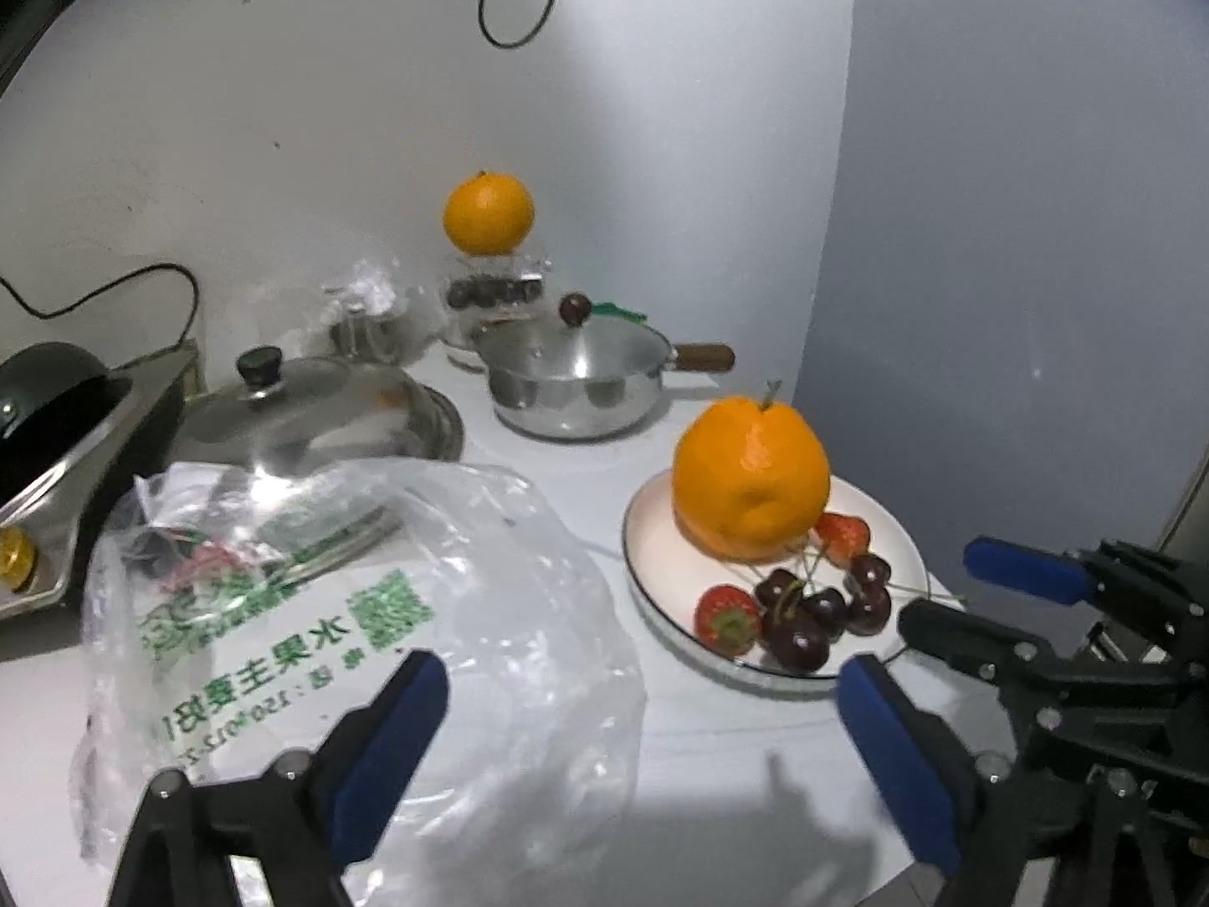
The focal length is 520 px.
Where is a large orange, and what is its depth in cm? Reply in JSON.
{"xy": [750, 479], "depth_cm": 26.1}
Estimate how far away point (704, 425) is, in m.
0.283
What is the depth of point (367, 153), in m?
0.425
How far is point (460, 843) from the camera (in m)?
0.170
